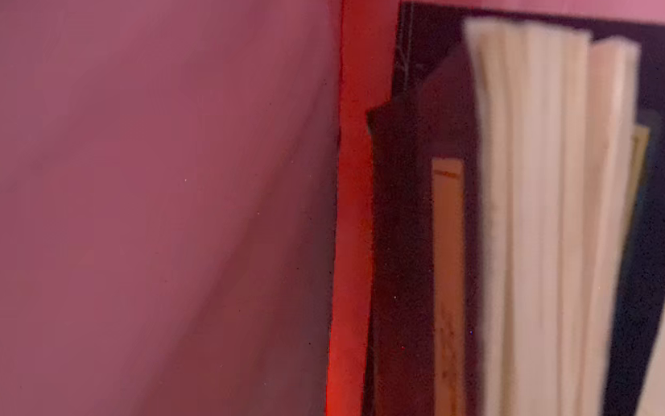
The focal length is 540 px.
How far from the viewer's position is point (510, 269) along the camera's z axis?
2.64 inches

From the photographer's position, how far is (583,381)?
2.58 inches

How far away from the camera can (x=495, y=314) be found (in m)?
0.067

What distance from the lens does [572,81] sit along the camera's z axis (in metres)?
0.067

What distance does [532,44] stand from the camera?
0.068 metres
